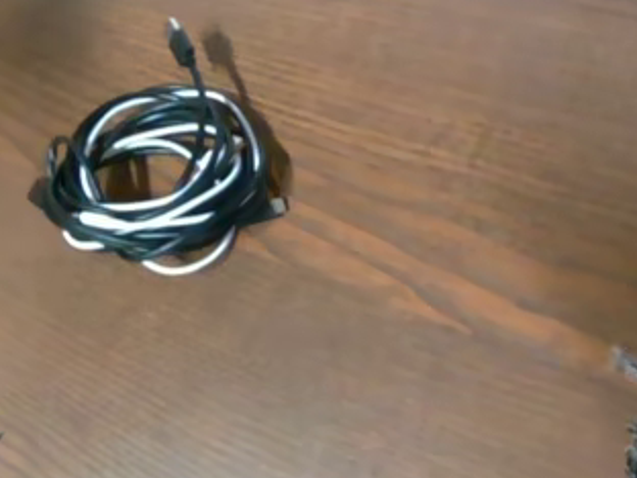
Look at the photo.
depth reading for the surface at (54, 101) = 440 millimetres
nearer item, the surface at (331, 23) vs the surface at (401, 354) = the surface at (401, 354)
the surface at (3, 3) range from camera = 492 millimetres
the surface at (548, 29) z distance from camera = 372 millimetres
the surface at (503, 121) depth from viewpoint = 357 millimetres
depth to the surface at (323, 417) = 321 millimetres
